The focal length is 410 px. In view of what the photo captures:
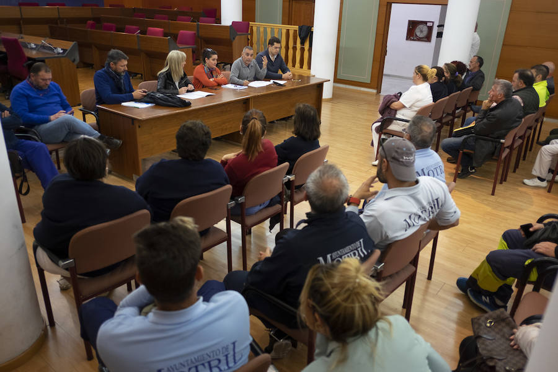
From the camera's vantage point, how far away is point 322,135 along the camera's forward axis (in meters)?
6.38

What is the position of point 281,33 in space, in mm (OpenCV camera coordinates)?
(51, -3562, 9578)

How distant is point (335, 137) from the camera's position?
20.7ft

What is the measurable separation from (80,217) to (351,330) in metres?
1.54

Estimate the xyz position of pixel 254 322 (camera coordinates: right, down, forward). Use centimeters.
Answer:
(-16, 87, 262)

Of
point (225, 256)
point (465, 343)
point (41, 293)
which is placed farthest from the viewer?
point (225, 256)

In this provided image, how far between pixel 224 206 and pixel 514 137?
3.77 m

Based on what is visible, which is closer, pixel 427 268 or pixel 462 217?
pixel 427 268

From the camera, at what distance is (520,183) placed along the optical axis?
196 inches

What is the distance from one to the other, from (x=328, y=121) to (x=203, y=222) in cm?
503

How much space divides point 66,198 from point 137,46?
7654 mm

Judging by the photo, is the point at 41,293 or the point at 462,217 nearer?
the point at 41,293

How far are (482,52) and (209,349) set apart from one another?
883 centimetres

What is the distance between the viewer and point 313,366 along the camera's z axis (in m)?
1.22

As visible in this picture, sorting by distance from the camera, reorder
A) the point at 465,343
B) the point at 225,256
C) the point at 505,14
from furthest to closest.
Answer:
1. the point at 505,14
2. the point at 225,256
3. the point at 465,343

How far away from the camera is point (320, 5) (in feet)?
26.1

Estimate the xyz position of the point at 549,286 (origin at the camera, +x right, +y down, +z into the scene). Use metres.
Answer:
(1.60, 0.60, 2.42)

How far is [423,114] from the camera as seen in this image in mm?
4801

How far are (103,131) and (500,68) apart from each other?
7.51 metres

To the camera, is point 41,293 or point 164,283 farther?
point 41,293

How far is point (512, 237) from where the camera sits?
2.79 m

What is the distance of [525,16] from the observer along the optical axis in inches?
303

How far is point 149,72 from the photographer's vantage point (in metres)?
9.20
